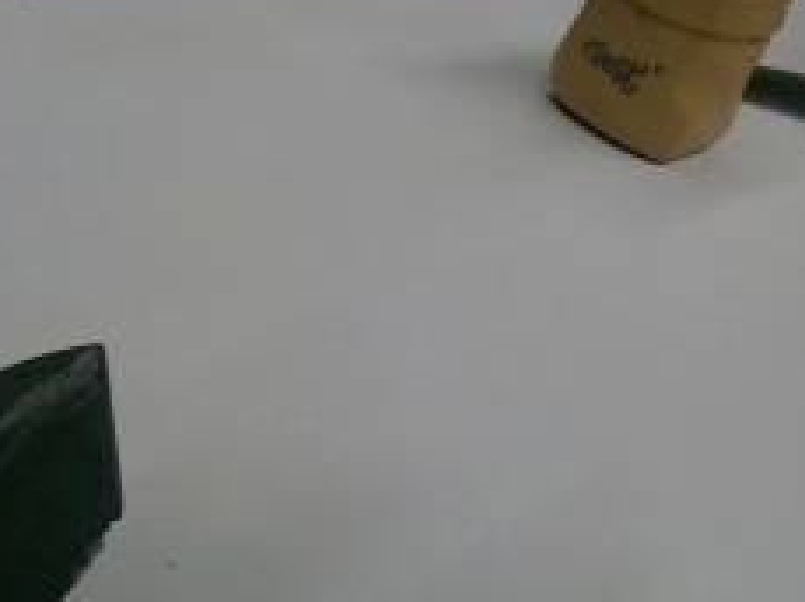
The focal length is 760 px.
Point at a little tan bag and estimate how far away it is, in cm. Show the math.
Pixel: (680, 15)
Endpoints: (587, 0), (746, 80)
Size in the image = sqrt((746 - 587)^2 + (80 - 0)^2) = 178 px
True size ≈ 7.5 cm
Depth = focal length * true size / size in the image = 760 * 7.5 / 178 = 32.0 cm
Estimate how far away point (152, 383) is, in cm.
19.2
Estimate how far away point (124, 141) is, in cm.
27.0
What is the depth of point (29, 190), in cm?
23.9
